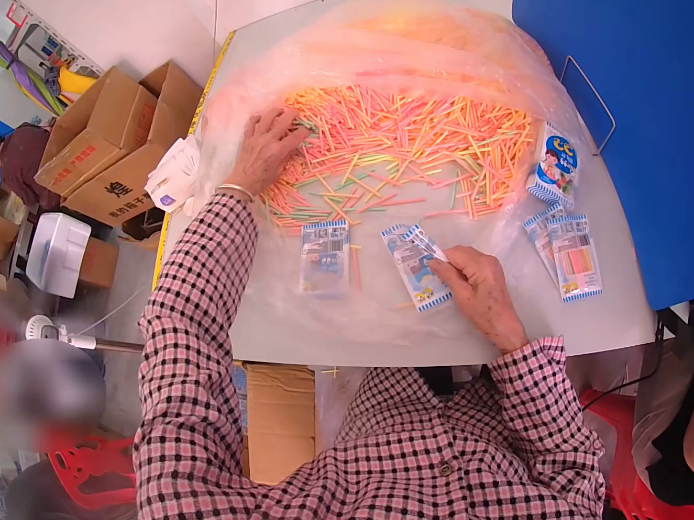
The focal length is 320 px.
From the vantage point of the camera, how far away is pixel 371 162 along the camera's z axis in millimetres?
454

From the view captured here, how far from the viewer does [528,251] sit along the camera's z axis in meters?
0.35

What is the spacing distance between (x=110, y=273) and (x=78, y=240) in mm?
326

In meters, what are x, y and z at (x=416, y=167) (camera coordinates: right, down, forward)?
(0.095, -0.128, 0.425)

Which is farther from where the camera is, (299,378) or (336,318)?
(299,378)

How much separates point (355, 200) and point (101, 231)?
177.1 cm

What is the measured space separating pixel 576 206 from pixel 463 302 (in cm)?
21.0

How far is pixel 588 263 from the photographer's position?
1.022ft

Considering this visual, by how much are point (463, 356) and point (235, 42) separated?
91.6 centimetres

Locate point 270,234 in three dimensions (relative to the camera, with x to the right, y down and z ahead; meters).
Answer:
(-0.112, -0.038, 0.463)

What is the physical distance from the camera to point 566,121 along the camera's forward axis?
11.64 inches

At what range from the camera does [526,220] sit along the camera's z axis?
0.35 metres

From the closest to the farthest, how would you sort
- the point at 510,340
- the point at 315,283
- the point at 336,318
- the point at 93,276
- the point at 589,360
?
the point at 510,340
the point at 336,318
the point at 315,283
the point at 589,360
the point at 93,276

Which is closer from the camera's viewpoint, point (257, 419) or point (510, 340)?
point (510, 340)

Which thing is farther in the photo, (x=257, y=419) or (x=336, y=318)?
(x=257, y=419)

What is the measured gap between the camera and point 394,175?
0.44 m

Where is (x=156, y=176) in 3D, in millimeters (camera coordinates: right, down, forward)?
(-339, -151, 489)

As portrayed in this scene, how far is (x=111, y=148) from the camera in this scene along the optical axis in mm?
629

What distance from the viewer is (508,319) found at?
0.29 metres

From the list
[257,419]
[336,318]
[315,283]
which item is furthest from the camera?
[257,419]

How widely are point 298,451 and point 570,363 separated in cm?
82.3

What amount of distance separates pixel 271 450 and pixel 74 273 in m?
1.47

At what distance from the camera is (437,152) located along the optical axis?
1.362ft
